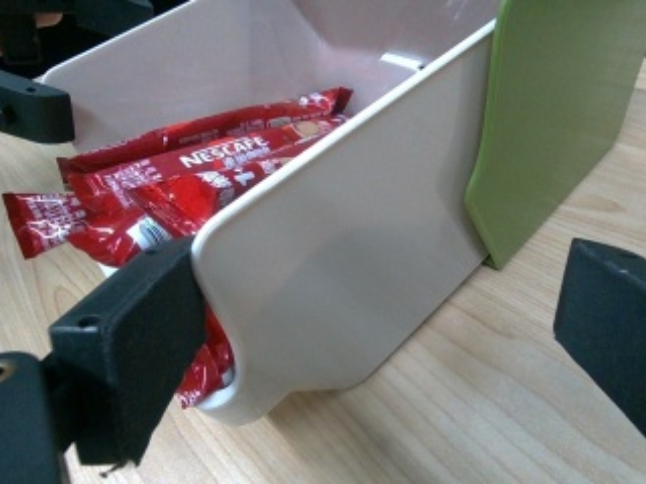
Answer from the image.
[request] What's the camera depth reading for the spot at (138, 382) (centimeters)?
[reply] 7.0 centimetres.
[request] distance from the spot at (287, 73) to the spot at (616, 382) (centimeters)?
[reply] 20.5 centimetres.
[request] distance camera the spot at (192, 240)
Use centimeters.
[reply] 8.6 centimetres.
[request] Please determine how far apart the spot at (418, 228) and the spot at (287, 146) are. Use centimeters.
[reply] 7.4 centimetres.
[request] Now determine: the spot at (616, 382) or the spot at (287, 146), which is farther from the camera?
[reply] The spot at (287, 146).
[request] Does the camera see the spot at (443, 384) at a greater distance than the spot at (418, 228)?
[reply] Yes.
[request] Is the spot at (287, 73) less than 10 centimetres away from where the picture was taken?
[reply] No.
